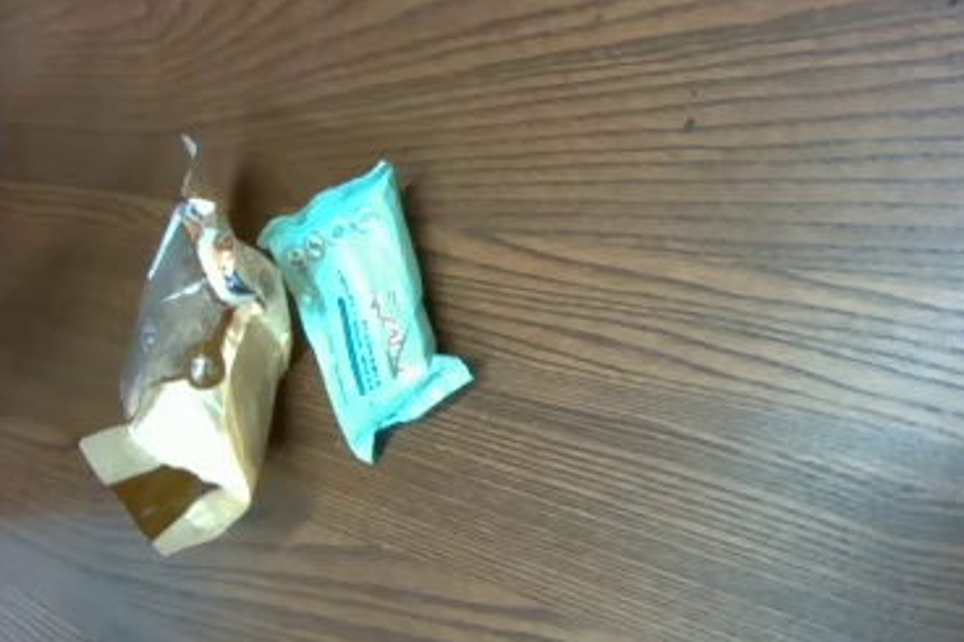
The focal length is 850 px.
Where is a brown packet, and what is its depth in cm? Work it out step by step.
Position in the image: (179, 459)
Opposite edges: (138, 333), (279, 380)
Size in the image = √((279 − 138)² + (380 − 333)²) = 149 px
Real size ≈ 7.1 cm
Distance = focal length × real size / size in the image = 850 × 7.1 / 149 = 40.5 cm
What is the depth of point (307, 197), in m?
0.464
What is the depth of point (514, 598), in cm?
39.3
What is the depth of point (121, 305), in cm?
54.1
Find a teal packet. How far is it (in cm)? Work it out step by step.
Position in the image: (341, 250)
Opposite edges: (321, 195), (418, 416)
Size in the image = √((418 − 321)² + (416 − 195)²) = 241 px
Real size ≈ 11.9 cm
Distance = focal length × real size / size in the image = 850 × 11.9 / 241 = 42.0 cm
